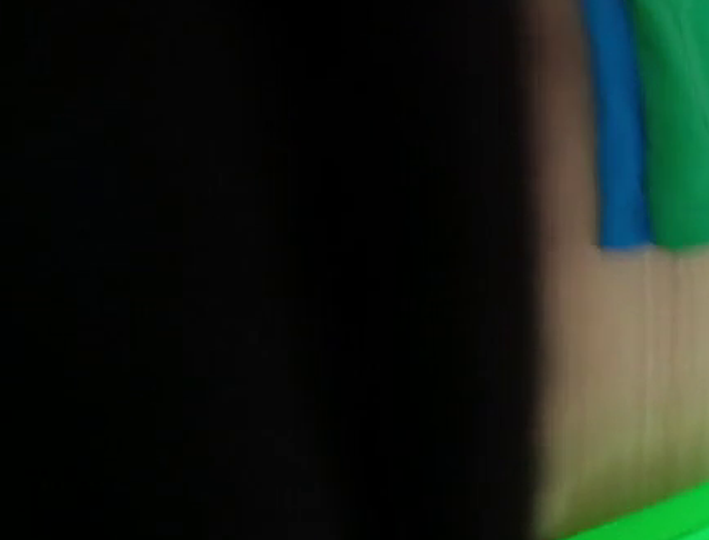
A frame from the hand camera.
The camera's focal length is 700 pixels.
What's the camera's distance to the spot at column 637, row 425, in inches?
Estimated at 19.4 inches.

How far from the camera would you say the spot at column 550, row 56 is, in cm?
The depth is 41.7 centimeters.

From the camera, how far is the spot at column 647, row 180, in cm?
Its depth is about 42.3 centimeters.

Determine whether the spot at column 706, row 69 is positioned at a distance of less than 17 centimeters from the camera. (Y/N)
N

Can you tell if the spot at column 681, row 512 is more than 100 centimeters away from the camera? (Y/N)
N

